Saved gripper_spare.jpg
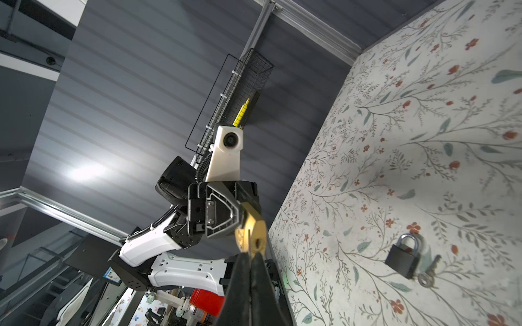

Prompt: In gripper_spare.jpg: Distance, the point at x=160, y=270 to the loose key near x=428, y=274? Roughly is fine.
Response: 510 mm.

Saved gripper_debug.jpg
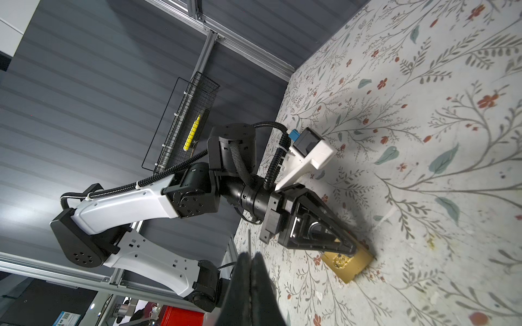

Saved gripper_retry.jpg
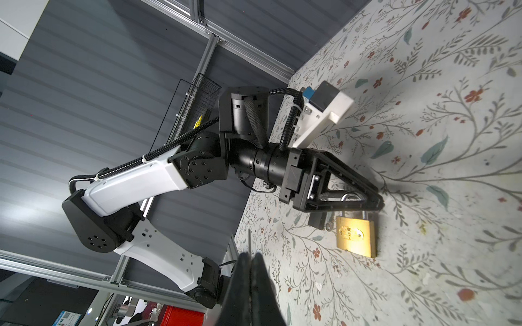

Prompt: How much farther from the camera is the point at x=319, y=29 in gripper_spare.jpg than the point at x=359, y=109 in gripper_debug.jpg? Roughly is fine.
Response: 359 mm.

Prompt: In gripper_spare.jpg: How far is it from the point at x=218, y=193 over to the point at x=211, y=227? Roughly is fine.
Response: 41 mm.

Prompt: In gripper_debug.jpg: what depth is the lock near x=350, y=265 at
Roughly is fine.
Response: 217 mm.

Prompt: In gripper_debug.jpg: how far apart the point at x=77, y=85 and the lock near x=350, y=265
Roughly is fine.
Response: 941 mm.

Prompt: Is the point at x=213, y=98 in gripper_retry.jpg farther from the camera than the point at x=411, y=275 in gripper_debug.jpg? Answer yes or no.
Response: Yes.

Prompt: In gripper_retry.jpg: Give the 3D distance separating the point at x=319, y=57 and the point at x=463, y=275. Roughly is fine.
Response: 598 mm.

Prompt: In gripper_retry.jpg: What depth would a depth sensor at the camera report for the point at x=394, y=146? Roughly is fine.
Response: 241 mm.

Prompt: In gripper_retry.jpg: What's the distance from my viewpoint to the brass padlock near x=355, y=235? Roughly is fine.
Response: 229 mm.

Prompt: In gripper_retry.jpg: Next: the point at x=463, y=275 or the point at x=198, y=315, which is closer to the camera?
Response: The point at x=463, y=275.

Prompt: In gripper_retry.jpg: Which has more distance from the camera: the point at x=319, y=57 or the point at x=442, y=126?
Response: The point at x=319, y=57.

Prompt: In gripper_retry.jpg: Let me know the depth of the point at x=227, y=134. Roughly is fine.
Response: 256 mm.

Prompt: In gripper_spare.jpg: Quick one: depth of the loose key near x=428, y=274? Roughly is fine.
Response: 217 mm.

